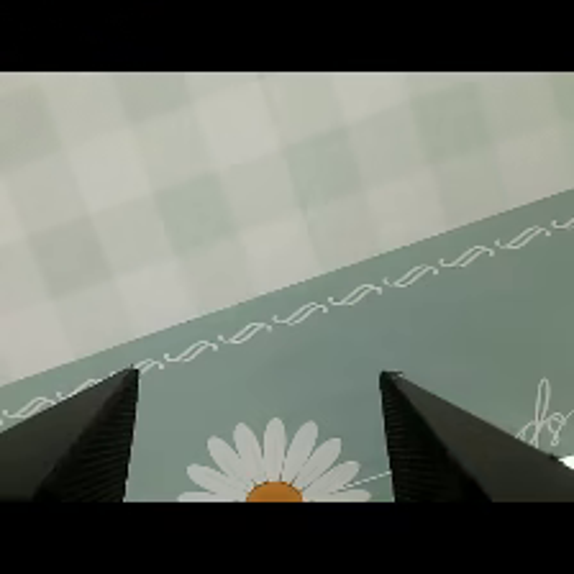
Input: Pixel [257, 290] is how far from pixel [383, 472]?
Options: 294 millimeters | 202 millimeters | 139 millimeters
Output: 139 millimeters
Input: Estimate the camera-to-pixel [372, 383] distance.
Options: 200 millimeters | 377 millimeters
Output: 377 millimeters
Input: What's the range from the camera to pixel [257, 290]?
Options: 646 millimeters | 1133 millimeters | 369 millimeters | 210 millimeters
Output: 369 millimeters
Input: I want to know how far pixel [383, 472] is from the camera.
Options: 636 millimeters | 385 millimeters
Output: 385 millimeters
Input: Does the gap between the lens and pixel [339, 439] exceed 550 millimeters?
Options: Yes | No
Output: No
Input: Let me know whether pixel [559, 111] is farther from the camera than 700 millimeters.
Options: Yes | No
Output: No
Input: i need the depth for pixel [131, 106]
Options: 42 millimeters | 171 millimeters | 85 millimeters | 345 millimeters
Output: 345 millimeters
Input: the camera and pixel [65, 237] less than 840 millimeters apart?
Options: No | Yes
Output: Yes
